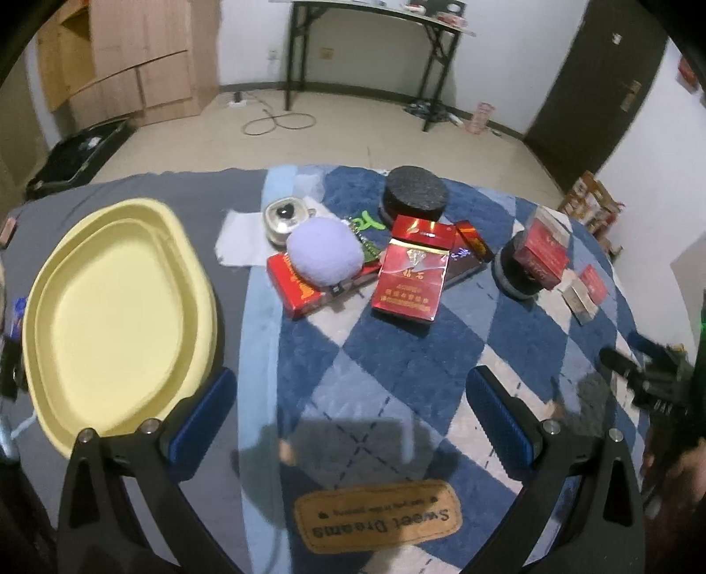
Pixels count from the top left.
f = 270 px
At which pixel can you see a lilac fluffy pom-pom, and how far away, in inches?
(326, 258), 8.2 inches
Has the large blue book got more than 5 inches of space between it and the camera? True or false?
I don't see the large blue book anywhere in the frame.
